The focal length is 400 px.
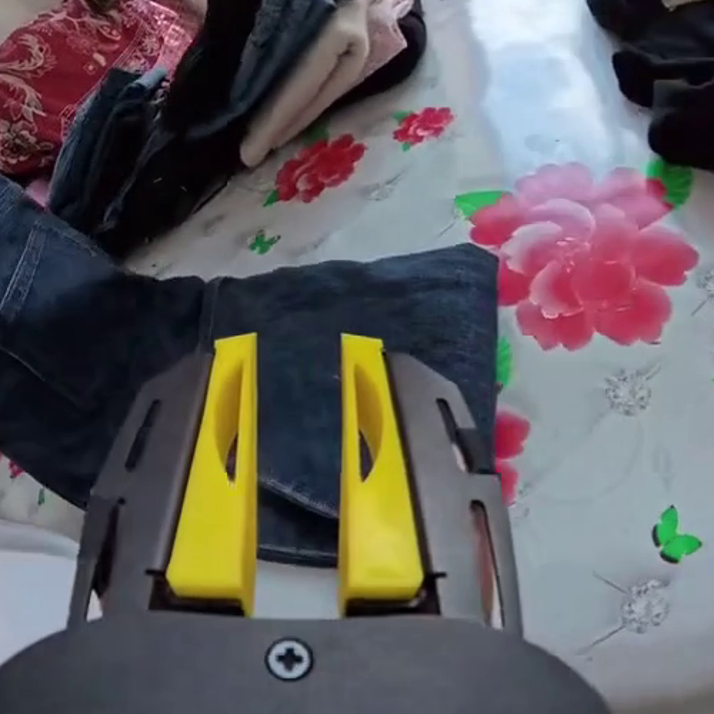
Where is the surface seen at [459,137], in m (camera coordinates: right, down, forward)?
(0.142, -0.279, 0.473)

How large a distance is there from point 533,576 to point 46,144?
1.474 meters

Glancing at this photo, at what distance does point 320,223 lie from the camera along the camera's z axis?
0.519m

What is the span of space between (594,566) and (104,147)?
884 millimetres

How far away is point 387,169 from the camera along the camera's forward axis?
50.7cm

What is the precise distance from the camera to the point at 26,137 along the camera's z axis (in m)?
0.835

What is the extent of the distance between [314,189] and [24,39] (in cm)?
142.0

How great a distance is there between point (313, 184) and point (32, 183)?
40.90 inches

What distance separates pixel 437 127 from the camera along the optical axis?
0.500 metres

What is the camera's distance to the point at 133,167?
63.1 centimetres

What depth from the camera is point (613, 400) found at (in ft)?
0.903

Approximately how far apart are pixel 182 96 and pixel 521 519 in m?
0.744

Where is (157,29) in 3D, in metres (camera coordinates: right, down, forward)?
(-0.784, -1.422, 1.221)

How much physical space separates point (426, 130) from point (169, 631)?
0.595m

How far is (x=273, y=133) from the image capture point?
0.606 m

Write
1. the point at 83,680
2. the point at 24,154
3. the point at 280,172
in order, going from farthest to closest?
the point at 24,154
the point at 280,172
the point at 83,680

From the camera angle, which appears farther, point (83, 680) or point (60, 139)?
point (60, 139)

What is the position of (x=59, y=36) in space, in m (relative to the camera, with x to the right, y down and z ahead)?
(-1.034, -1.208, 0.905)

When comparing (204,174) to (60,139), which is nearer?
(204,174)

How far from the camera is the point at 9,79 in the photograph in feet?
2.528

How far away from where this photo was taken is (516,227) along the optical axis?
382mm

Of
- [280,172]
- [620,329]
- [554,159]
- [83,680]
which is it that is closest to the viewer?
[83,680]

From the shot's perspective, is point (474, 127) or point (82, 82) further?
point (82, 82)
